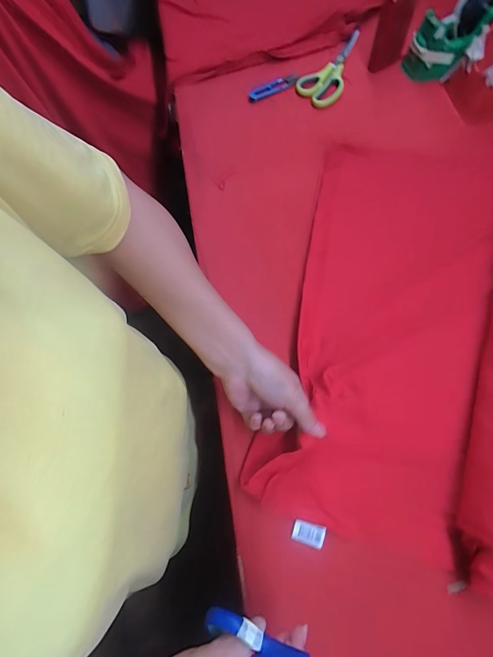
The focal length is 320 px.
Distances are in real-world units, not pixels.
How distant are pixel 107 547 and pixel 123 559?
2.5 centimetres

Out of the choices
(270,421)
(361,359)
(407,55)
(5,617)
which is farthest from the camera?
(407,55)

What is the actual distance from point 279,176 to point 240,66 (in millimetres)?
240

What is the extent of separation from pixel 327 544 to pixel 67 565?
0.28 metres

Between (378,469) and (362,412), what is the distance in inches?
2.53

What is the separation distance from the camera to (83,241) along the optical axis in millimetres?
265

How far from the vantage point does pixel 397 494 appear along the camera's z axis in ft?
1.17

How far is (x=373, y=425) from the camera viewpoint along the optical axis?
0.38 m

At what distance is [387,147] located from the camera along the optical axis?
48.2 cm

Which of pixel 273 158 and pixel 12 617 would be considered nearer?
pixel 12 617

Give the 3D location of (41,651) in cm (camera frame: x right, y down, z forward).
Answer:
(-9.5, 15.0, 14.8)

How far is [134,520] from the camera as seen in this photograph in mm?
221

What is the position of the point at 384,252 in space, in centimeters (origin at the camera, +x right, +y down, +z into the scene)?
(19.1, -10.5, 44.0)

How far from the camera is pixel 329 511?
0.35 meters

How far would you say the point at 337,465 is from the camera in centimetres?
36.0

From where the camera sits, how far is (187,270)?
32.1cm

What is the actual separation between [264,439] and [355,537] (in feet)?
0.45

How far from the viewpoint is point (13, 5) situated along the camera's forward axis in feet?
1.36

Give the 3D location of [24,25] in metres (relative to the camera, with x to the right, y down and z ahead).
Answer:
(-0.307, -0.420, 0.442)

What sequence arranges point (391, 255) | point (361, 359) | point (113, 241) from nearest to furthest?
point (113, 241), point (361, 359), point (391, 255)

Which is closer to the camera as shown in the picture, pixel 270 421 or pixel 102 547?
pixel 102 547

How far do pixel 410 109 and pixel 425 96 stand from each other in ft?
0.15

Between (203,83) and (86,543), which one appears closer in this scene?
(86,543)
